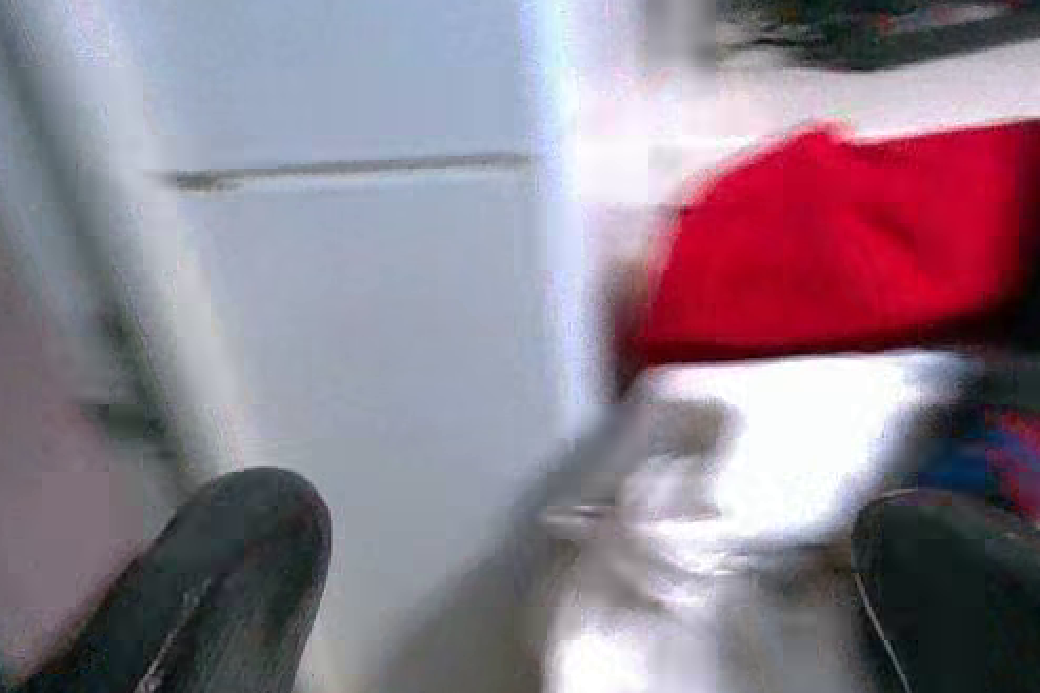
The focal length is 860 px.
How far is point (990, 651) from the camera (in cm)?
7.7
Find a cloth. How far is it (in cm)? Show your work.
Pixel: (834, 243)
Edge pixels: (667, 252), (1038, 224)
Span in pixels = √((1038 - 667)² + (252 - 224)²) = 372 px
Actual span ≈ 12.3 cm
Depth = focal length · actual span / span in pixels = 860 · 12.3 / 372 = 28.4 cm
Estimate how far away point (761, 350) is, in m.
0.302
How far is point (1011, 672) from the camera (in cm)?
7.4
